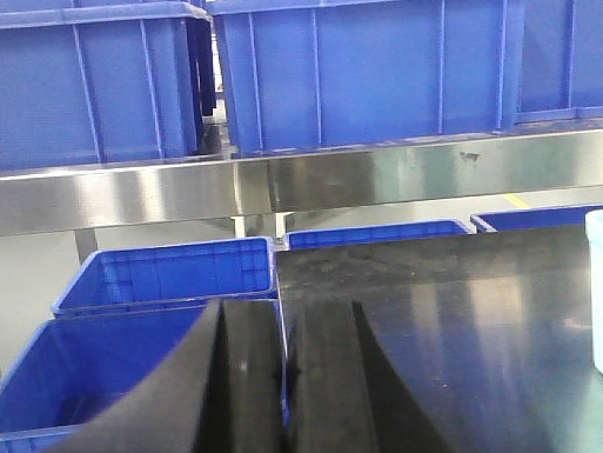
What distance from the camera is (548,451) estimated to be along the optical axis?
1.059ft

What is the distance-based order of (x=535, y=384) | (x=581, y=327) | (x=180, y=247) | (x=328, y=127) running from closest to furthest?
1. (x=535, y=384)
2. (x=581, y=327)
3. (x=328, y=127)
4. (x=180, y=247)

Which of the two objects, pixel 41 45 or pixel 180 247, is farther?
pixel 180 247

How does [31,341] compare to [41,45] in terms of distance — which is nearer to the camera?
[41,45]

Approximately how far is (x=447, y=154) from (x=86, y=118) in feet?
1.233

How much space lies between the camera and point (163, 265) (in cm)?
136.9

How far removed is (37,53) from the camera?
573 mm

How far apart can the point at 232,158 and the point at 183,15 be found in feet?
0.496

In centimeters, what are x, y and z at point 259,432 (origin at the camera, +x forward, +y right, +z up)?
(8.8, -0.6, -3.1)

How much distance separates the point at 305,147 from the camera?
640mm

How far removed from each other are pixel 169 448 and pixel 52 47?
0.594 metres

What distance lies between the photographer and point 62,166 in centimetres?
61.3

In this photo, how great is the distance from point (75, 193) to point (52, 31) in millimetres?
165

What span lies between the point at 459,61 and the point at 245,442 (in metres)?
0.613

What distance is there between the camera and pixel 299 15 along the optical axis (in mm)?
602

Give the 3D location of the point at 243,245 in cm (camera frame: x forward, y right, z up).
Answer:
(140.5, -13.9, -4.6)

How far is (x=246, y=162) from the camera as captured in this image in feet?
1.887

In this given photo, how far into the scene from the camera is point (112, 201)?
577 millimetres

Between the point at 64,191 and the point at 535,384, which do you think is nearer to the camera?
the point at 535,384

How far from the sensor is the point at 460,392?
14.77 inches

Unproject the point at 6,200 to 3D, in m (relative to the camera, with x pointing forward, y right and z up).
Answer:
(0.567, -0.295, 0.026)

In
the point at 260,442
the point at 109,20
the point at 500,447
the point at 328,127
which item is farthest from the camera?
the point at 328,127

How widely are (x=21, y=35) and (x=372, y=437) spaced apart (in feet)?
1.987
